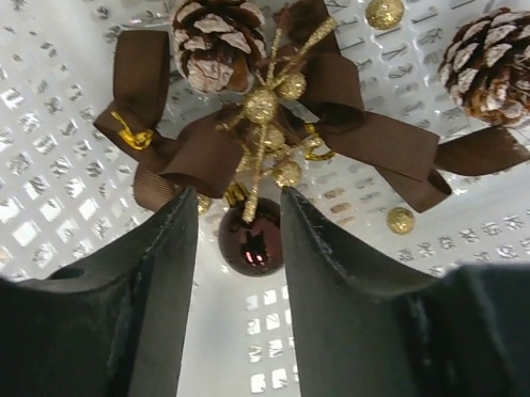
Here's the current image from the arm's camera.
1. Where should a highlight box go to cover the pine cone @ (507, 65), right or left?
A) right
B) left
A) right
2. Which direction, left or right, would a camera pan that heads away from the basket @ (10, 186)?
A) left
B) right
B) right
